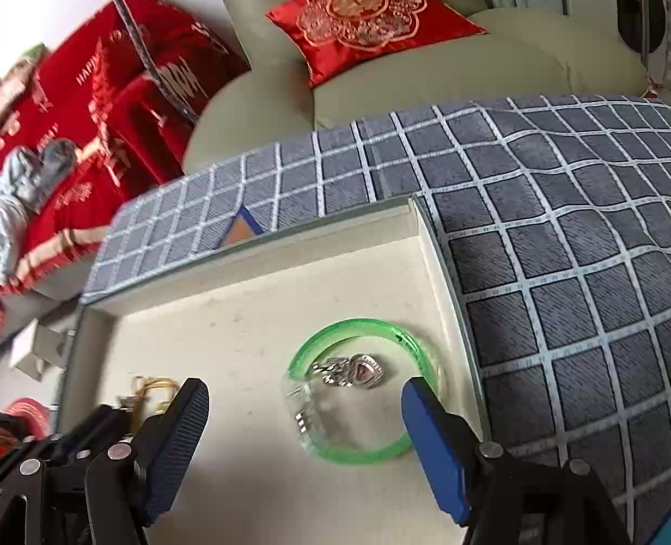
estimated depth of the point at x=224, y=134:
53 centimetres
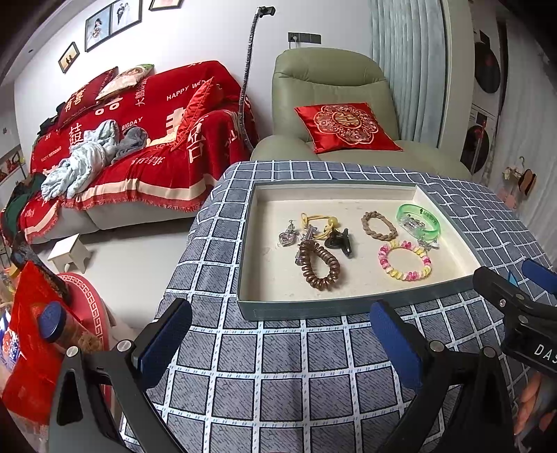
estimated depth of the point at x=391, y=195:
34 centimetres
